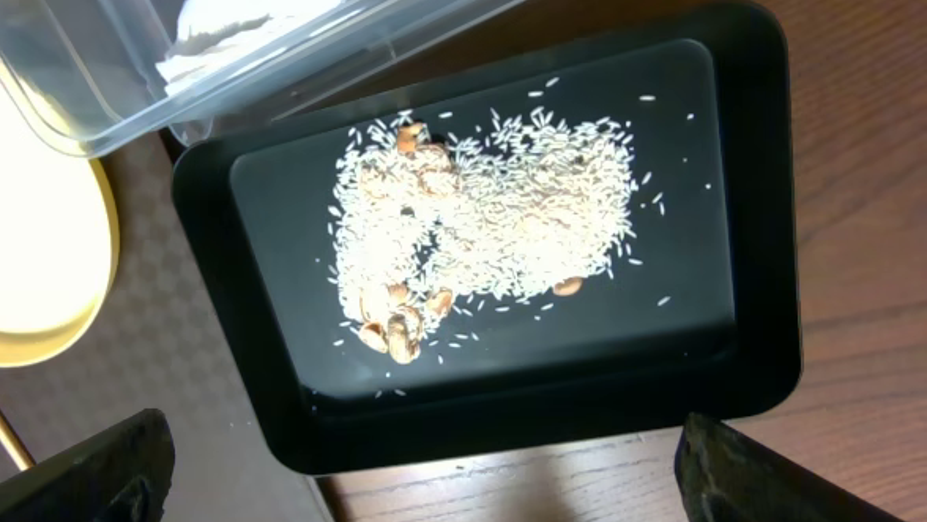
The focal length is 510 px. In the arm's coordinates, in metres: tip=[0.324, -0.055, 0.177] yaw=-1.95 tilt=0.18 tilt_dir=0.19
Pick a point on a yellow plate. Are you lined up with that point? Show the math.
Yellow plate: pixel (18, 216)
Going straight down, the gripper lands at: (454, 241)
Offset right in the image ~ -0.258 m
Offset up in the image ~ 0.006 m
Image right, in the arm's axes = (cos(yaw), sin(yaw)) = (cos(-1.95), sin(-1.95)) = (-0.370, -0.929)
Image up, in the arm's axes = (-sin(yaw), cos(yaw)) = (0.929, -0.370)
Move = offset right * image right + offset up * image up = -0.258 * (-0.370, -0.929) + 0.006 * (0.929, -0.370) = (0.101, 0.237) m
Goal = tip + move = (0.324, -0.055) + (0.101, 0.237) = (0.425, 0.182) m
Distance to move = sqrt(0.101**2 + 0.237**2) = 0.258 m
Lined up (within 0.02 m)? 0.258 >= 0.02, so no
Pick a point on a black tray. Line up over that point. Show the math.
Black tray: pixel (623, 363)
Going straight down, the gripper lands at: (454, 241)
Offset right in the image ~ 0.096 m
Offset up in the image ~ -0.068 m
Image right, in the arm's axes = (cos(yaw), sin(yaw)) = (cos(-1.95), sin(-1.95)) = (-0.370, -0.929)
Image up, in the arm's axes = (-sin(yaw), cos(yaw)) = (0.929, -0.370)
Move = offset right * image right + offset up * image up = 0.096 * (-0.370, -0.929) + (-0.068) * (0.929, -0.370) = (-0.099, -0.064) m
Goal = tip + move = (0.324, -0.055) + (-0.099, -0.064) = (0.225, -0.119) m
Distance to move = sqrt((-0.099)**2 + (-0.064)**2) = 0.118 m
Already lined up (within 0.02 m)? 0.118 >= 0.02, so no
